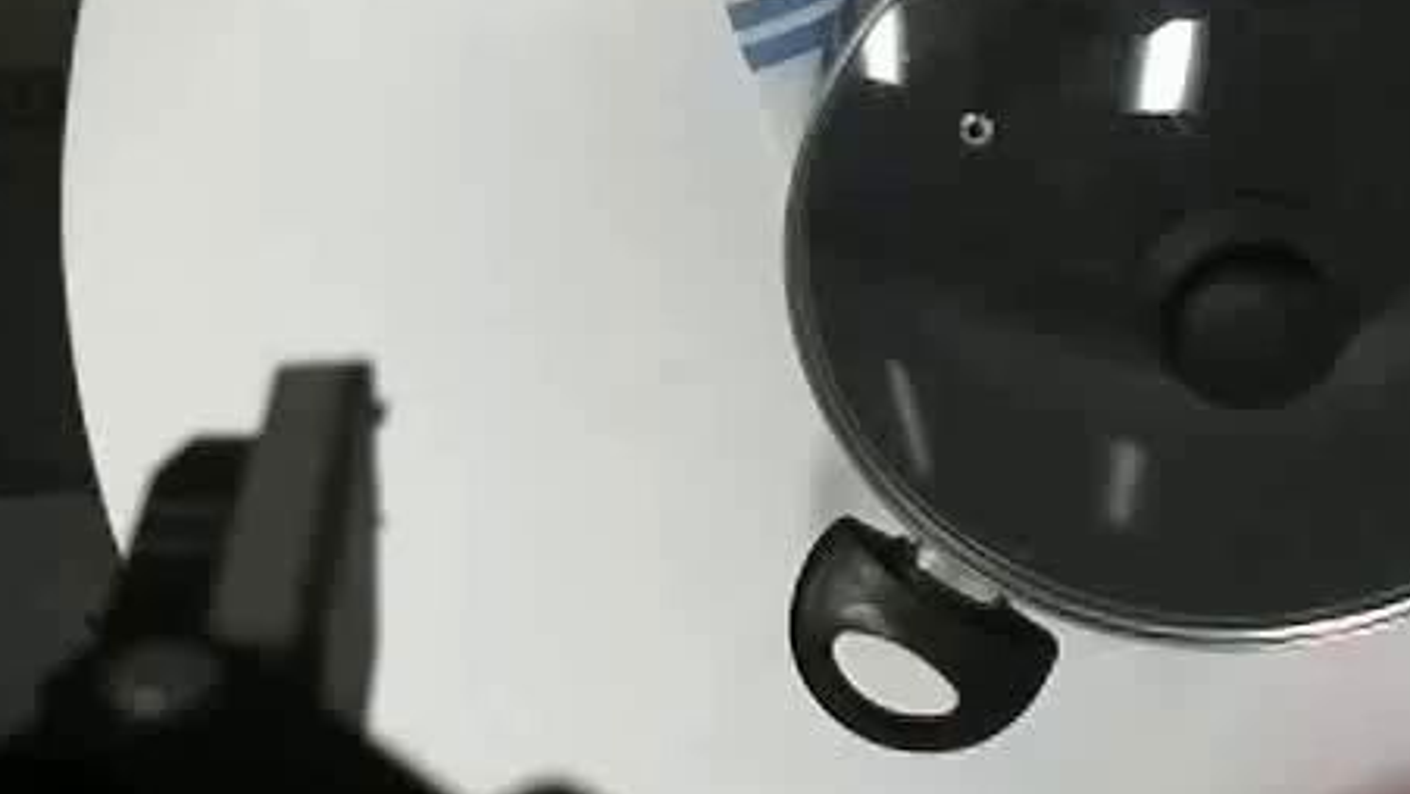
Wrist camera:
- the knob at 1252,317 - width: 4 cm.
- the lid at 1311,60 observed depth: 62 cm.
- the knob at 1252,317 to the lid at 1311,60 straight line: 8 cm.
